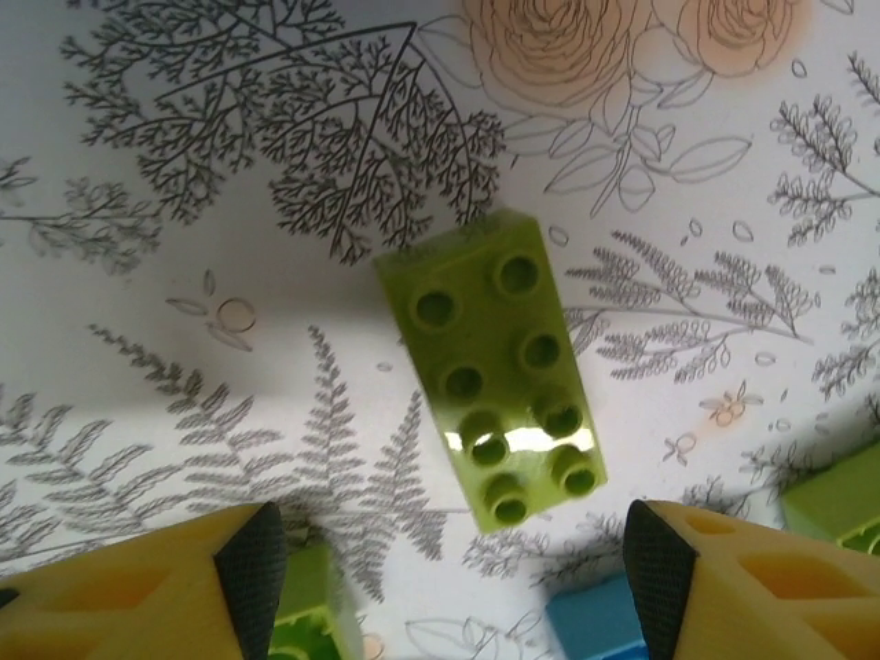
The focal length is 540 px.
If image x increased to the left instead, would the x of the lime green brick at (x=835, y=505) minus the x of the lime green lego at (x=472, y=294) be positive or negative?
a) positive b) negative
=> b
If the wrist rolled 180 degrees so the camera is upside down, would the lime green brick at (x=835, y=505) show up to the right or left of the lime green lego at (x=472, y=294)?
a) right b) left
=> b
